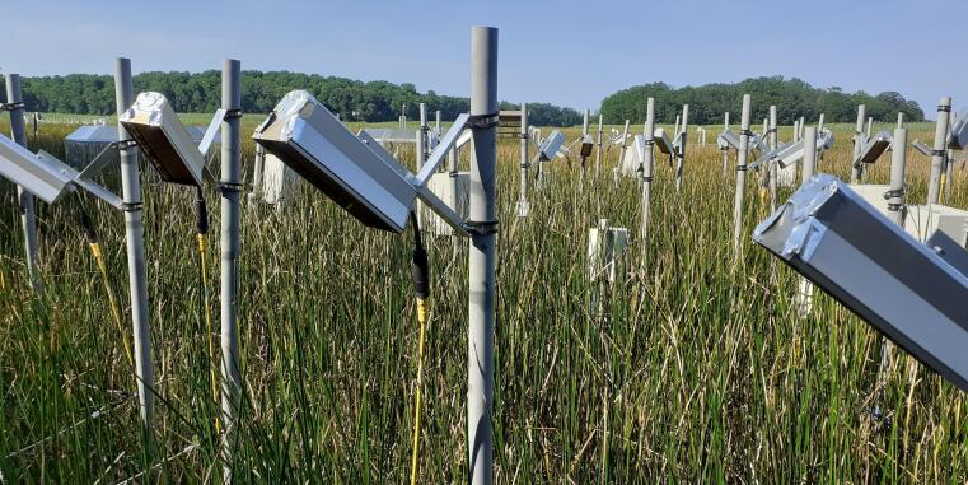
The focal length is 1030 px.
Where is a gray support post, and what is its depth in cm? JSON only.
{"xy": [232, 253], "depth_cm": 282.6}
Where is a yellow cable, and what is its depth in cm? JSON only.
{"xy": [207, 322], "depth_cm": 289.8}
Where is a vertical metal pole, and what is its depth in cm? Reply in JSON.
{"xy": [134, 248], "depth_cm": 289.3}
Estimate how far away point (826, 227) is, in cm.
145.7
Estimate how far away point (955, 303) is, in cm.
149.3
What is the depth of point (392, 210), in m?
1.826
